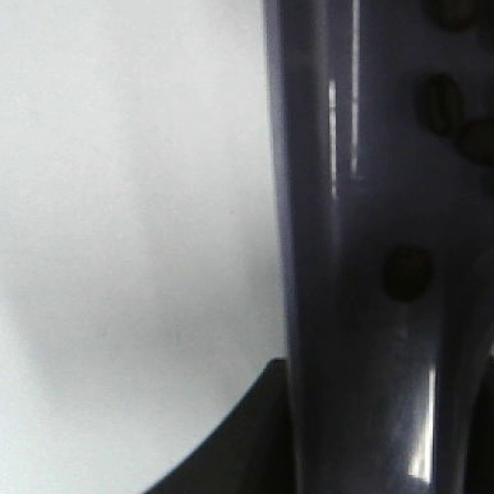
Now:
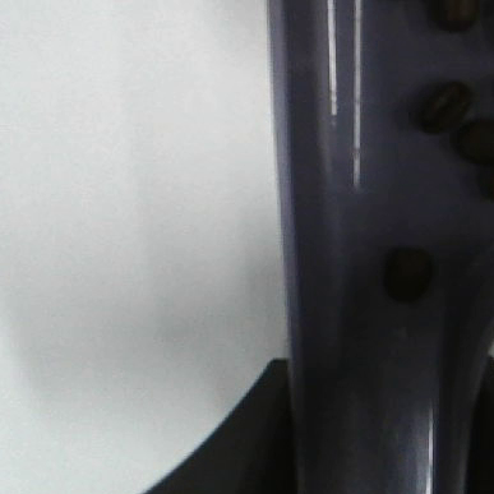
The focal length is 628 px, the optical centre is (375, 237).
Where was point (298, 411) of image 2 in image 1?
on the gripper
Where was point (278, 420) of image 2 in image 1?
on the gripper
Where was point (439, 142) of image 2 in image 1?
moved
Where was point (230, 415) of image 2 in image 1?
on the gripper
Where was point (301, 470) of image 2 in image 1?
on the gripper
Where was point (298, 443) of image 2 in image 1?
on the gripper
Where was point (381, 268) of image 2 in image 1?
moved
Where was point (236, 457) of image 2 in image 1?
on the gripper
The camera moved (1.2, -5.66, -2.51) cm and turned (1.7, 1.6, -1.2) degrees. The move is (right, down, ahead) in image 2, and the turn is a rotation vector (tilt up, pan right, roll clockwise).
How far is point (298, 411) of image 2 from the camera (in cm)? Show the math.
Match in image 1: it moves with the camera, so can't triangulate
Depth ≈ 10.7 cm
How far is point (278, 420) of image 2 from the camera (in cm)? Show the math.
Match in image 1: it moves with the camera, so can't triangulate
Depth ≈ 9.4 cm
